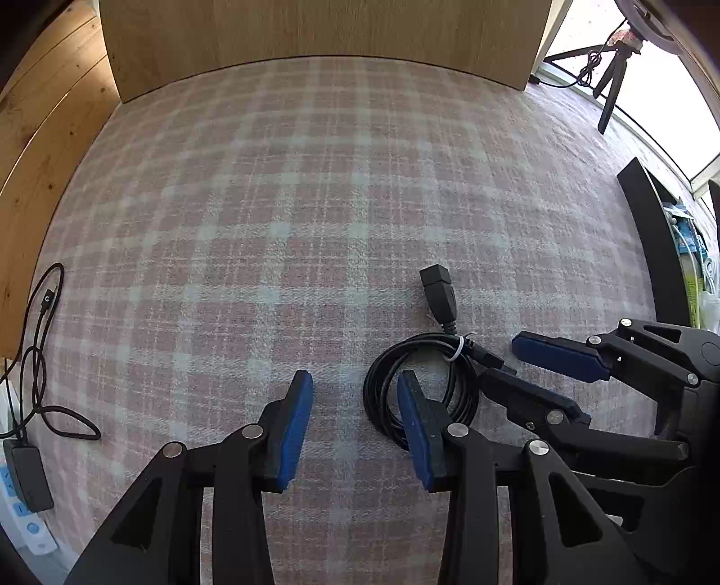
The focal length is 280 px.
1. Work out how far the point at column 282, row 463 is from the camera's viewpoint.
7 centimeters
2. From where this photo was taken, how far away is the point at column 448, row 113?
19 centimeters
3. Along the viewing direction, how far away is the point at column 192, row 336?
13 centimeters
